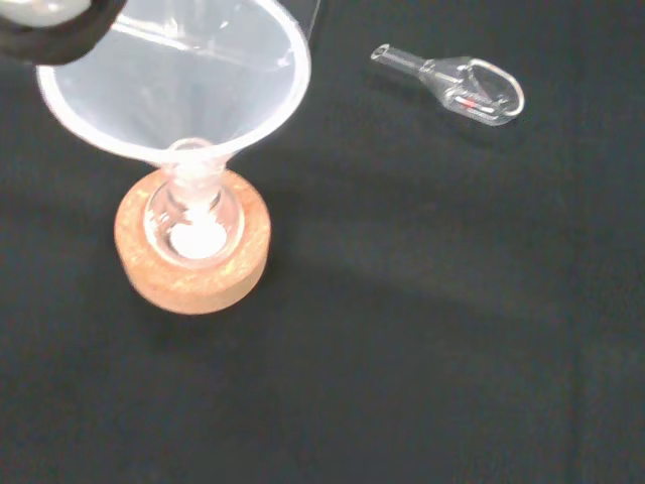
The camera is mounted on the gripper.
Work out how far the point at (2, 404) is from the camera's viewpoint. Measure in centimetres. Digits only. 29.7
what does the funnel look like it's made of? Translucent plastic
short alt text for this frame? Funnel over a vessel in a round stand, with loose glassware nearby
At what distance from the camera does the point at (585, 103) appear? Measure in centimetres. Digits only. 45.3
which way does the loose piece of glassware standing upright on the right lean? It's not upright, it's lying on its side
